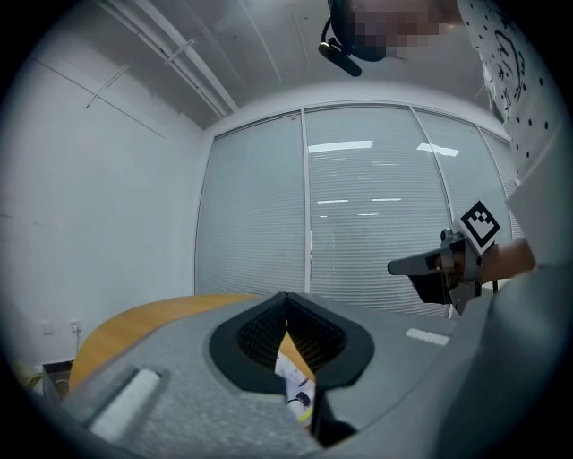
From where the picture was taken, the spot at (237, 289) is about 99.5 centimetres away.
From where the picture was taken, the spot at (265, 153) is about 115.2 centimetres away.
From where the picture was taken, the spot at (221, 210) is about 117.3 centimetres away.
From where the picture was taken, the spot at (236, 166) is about 122.2 centimetres away.
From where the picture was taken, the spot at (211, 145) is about 140.0 centimetres away.
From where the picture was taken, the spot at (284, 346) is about 36.8 centimetres away.
